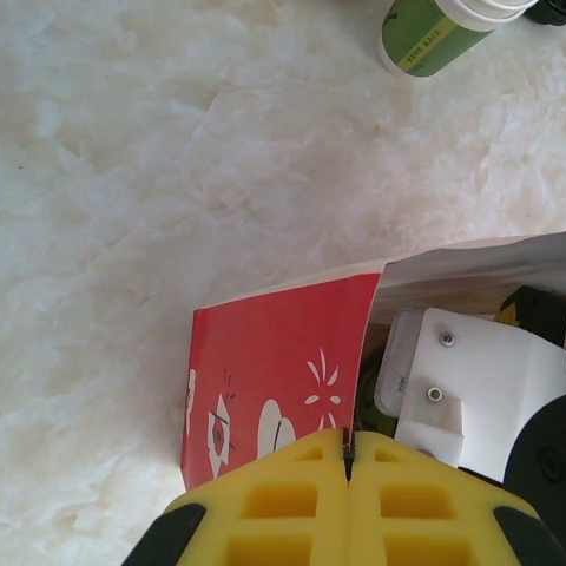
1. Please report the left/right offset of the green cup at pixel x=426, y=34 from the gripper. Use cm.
Right by 5.8 centimeters.
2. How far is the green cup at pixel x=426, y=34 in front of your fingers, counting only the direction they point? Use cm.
33.5 centimeters.
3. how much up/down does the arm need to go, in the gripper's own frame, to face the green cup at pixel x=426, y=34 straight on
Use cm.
Up by 9.1 centimeters.
